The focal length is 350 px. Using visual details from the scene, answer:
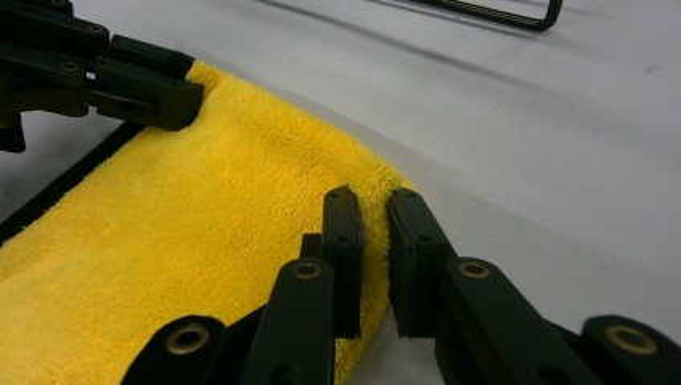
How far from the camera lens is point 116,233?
13.1cm

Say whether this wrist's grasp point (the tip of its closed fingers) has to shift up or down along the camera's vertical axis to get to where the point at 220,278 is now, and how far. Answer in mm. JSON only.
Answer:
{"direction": "down", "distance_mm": 18}

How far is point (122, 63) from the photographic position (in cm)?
14.4

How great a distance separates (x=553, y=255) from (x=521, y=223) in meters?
0.01

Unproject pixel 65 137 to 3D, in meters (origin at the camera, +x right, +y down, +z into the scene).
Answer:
(-0.164, -0.033, 0.206)

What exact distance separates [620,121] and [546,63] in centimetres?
3.3

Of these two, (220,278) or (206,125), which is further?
(206,125)

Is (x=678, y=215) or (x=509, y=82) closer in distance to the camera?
(x=678, y=215)

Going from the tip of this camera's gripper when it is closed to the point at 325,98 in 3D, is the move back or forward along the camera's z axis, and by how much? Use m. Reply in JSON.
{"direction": "forward", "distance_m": 0.043}

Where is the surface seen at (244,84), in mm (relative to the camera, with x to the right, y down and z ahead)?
(-40, -46, 147)

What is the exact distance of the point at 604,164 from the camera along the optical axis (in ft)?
0.35

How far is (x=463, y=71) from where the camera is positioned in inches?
5.47

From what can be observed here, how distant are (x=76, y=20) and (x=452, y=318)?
0.19 metres

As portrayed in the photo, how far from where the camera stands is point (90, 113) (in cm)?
20.9

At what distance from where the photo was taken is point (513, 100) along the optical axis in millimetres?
127

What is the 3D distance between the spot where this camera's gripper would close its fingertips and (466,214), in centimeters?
3.3

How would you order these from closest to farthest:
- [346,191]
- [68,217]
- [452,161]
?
[346,191]
[452,161]
[68,217]

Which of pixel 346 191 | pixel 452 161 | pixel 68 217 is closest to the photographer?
pixel 346 191

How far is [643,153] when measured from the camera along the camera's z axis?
105mm

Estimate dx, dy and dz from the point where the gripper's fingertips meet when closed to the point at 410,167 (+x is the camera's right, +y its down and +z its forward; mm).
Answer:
(17, -16, 15)

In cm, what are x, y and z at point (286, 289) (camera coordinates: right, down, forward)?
(-0.9, 1.7, 6.2)

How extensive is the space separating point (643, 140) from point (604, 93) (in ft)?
0.07

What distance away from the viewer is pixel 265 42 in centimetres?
18.6

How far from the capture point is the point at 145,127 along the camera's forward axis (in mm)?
164

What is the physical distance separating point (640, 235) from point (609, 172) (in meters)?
0.02

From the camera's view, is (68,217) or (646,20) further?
(68,217)

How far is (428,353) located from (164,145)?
134 millimetres
